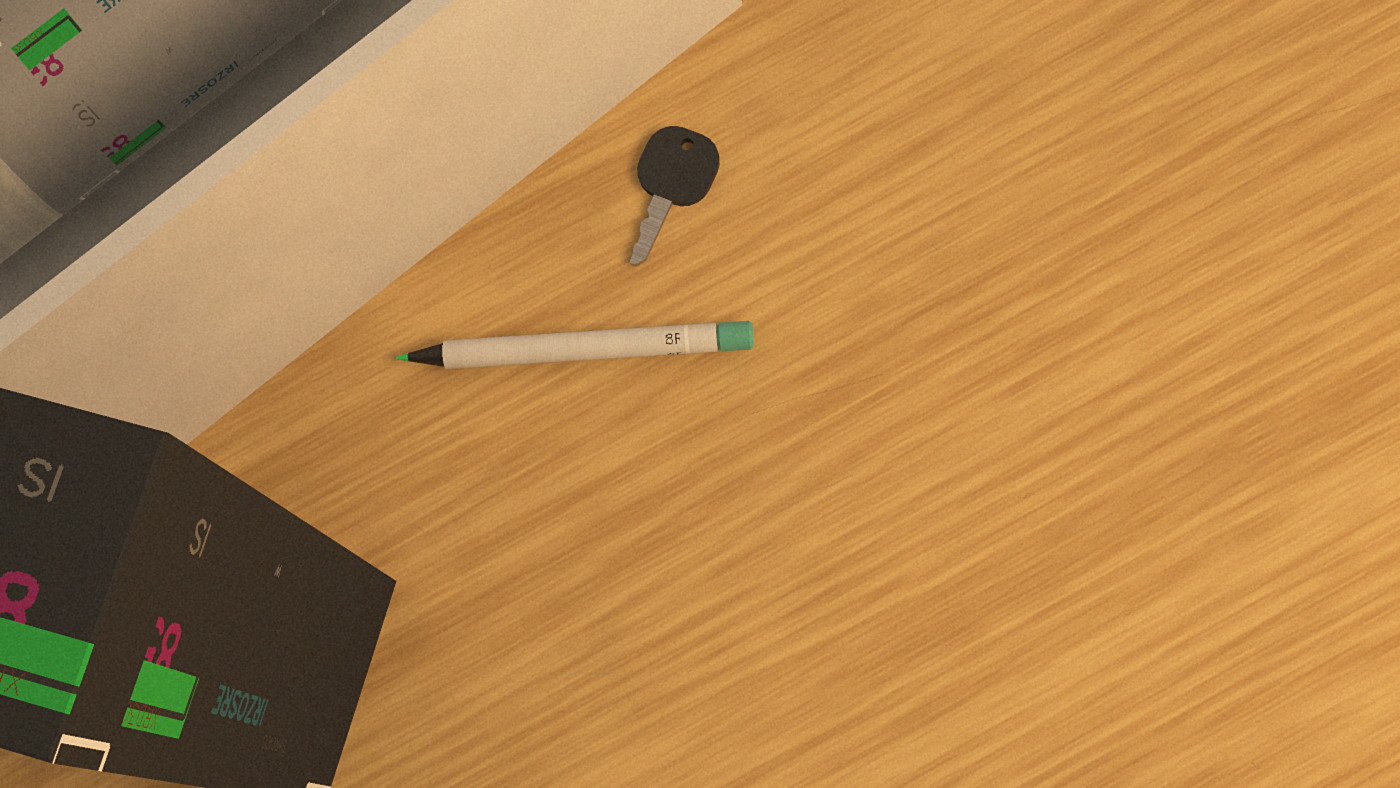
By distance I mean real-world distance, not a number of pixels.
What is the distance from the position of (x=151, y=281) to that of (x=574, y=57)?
14.1 centimetres

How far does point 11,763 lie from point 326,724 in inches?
4.16

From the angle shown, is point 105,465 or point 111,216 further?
point 111,216

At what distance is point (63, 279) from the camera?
483mm

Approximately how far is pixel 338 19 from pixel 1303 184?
12.12 inches

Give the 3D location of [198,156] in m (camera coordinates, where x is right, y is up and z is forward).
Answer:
(-0.160, 0.076, 0.616)

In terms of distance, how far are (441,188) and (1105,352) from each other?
20.4 cm

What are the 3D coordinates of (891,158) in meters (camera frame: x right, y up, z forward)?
(0.059, 0.073, 0.598)

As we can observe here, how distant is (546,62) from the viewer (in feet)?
1.82

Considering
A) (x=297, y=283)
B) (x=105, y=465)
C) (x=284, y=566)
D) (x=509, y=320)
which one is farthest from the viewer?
(x=509, y=320)

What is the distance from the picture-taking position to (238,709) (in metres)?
0.47

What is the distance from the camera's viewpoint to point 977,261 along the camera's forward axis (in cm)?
58.8

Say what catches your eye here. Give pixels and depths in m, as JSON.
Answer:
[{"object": "key", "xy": [672, 179], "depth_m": 0.599}]

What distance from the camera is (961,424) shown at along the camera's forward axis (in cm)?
57.5

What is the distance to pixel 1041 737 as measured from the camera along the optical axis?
550 mm

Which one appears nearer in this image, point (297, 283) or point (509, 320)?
point (297, 283)

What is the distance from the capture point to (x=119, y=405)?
545 millimetres

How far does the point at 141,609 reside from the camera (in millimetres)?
401
